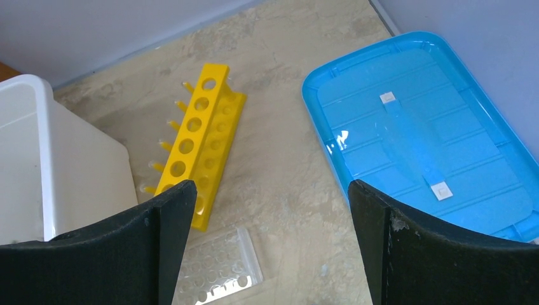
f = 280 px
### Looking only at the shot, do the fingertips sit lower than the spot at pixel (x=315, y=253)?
no

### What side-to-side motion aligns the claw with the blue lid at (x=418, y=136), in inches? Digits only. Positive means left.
-8.2

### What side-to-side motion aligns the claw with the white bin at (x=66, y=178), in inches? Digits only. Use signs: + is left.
9.0

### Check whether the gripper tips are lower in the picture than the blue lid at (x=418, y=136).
yes

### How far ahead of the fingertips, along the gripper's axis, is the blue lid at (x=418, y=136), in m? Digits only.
0.185

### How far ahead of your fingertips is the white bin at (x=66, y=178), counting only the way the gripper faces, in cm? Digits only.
8.7

